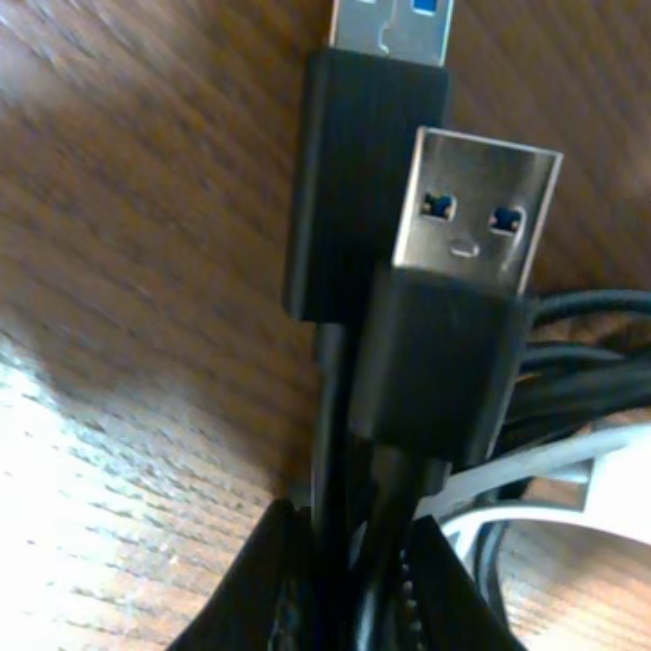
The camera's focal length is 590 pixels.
The Euclidean distance from the gripper fingertips to the silver USB plug near (480, 188) is 6.3 centimetres.
